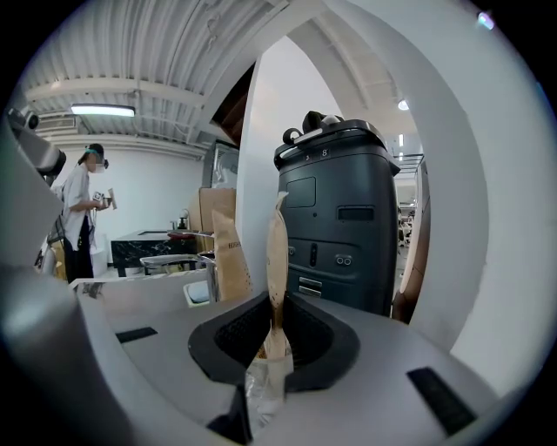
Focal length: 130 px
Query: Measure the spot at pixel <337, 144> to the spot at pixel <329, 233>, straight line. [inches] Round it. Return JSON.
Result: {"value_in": 13}
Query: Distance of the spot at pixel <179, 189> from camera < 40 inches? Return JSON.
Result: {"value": false}
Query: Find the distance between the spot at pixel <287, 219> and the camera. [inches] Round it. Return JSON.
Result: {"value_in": 23}
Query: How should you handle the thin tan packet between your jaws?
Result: Grip it lightly and move it slowly so that it doesn't crumple or tear.
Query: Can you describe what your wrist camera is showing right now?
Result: I see a bright indoor room through a fisheye view, with my black gripper jaws around a thin tan packet in the foreground. A tall dark grey machine stands just beyond, next to a white panel. On the left, a person in a white top and dark cap stands near a dark counter under a white corrugated ceiling.
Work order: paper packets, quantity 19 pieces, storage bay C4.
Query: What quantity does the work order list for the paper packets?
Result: 19 pieces
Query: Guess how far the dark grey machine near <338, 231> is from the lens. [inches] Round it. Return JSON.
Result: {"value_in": 17}
